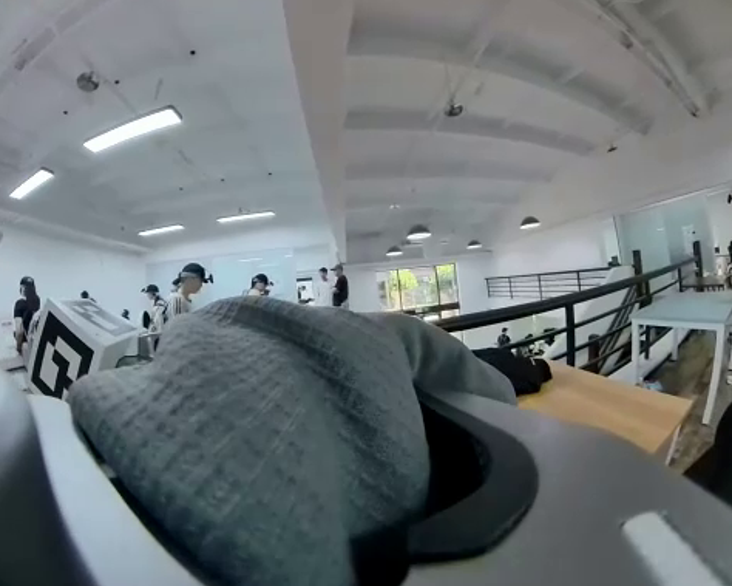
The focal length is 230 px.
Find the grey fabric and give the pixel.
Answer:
(264,453)

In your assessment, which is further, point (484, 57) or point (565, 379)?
point (484, 57)

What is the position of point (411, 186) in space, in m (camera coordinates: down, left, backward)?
(-2.519, -1.061, -5.097)

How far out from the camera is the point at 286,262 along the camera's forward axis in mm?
5908

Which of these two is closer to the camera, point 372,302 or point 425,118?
point 425,118

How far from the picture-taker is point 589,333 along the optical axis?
9.684 ft

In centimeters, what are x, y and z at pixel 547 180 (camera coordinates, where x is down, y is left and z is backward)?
(-295.2, -487.0, -476.3)

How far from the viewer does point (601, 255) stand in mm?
3998

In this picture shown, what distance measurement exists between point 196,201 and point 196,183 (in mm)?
920

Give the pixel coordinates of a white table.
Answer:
(686, 313)

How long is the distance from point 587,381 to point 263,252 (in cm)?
644.1

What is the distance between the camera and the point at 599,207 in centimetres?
371.1

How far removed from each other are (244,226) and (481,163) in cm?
605.2

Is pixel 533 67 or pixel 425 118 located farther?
pixel 425 118

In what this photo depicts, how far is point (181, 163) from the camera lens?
330.5 centimetres

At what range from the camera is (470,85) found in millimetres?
2151

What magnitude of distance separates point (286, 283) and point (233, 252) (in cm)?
170.3

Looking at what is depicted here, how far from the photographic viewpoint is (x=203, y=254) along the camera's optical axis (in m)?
5.755

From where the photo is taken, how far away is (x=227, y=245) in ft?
18.962
